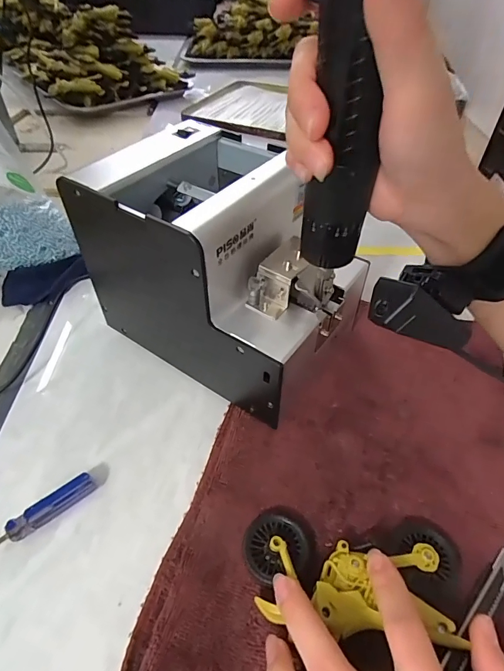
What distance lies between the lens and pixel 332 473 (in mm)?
270

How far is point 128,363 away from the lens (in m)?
0.34

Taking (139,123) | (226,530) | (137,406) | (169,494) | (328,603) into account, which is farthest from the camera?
(139,123)

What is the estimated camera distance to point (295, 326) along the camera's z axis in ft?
0.86

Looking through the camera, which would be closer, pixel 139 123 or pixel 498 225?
pixel 498 225

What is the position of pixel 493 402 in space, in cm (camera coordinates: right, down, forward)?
(18.4, 5.2, 30.7)

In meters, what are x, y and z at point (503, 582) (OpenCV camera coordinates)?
(0.142, 0.139, 0.226)

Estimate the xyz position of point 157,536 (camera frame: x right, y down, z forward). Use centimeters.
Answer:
(-5.9, 12.5, 24.9)

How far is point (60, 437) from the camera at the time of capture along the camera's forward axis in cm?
29.8

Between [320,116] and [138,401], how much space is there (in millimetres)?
236

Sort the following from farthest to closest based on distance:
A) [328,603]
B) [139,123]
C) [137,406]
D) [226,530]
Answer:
[139,123] > [137,406] > [226,530] > [328,603]

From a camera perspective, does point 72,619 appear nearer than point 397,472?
Yes

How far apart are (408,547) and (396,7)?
258mm

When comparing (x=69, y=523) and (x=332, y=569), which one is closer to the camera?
(x=332, y=569)

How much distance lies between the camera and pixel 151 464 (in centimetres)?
28.3

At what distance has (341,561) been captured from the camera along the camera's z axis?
0.22m

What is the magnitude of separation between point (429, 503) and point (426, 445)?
0.134 feet

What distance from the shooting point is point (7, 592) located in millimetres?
234

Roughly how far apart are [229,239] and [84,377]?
0.18m

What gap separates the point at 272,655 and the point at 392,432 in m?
0.16

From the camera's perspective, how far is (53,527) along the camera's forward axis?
0.25 metres

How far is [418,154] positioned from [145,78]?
757 millimetres

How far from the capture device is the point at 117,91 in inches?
28.62
